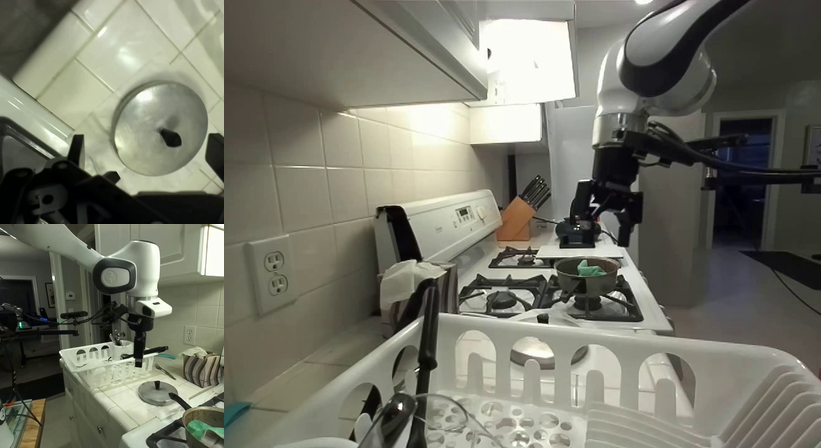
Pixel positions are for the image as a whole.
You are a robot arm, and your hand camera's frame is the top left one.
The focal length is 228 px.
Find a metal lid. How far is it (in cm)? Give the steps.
Pixel: (155, 105)
Opposite edges: (152, 176), (166, 80)
Size in the image = √((166 - 152)² + (176 - 80)²) = 97 px
Physical size ≈ 15.1 cm
Depth = focal length × physical size / size in the image = 228 × 15.1 / 97 = 35.5 cm
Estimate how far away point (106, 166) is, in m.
0.370
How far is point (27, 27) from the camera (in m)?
1.153
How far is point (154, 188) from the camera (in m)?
0.401
